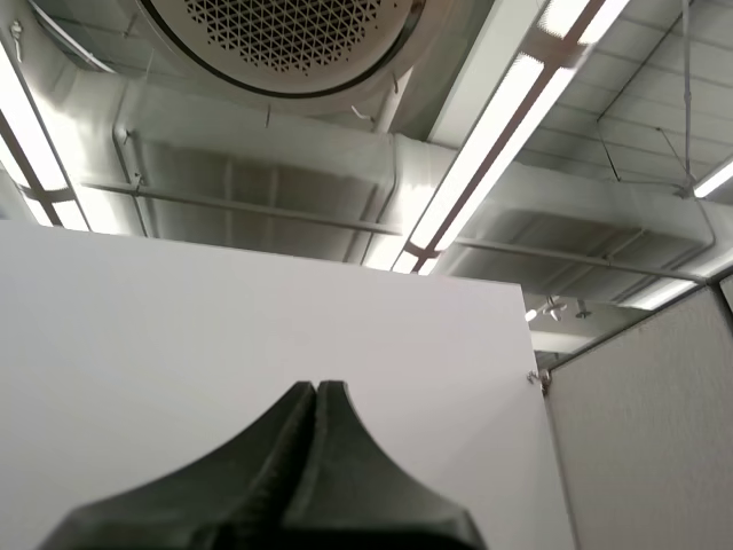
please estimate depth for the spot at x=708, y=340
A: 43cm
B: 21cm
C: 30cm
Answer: A
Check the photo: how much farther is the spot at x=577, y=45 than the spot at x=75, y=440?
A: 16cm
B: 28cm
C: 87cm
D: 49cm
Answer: C
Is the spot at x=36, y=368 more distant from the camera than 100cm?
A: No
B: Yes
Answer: A
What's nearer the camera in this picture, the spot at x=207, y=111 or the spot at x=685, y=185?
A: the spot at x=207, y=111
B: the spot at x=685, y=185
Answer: A
